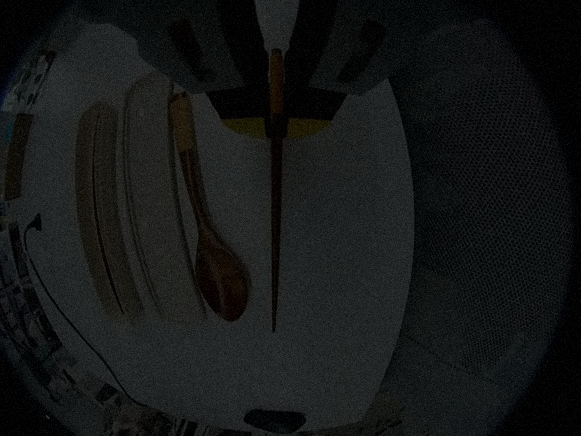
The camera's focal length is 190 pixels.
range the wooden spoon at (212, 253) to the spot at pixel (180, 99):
124 mm.
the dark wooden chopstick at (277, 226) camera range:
135 mm.
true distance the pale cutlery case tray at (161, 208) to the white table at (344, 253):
151 mm.
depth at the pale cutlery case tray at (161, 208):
135 mm.
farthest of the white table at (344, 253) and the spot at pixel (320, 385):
The spot at pixel (320, 385).
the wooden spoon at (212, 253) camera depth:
130 mm.
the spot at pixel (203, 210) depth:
135 mm.
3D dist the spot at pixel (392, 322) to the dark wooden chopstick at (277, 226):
156 mm.
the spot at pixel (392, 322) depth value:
155 mm.
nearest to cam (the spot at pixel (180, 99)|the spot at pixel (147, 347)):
The spot at pixel (180, 99).
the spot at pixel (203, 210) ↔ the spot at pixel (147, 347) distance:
225 mm.
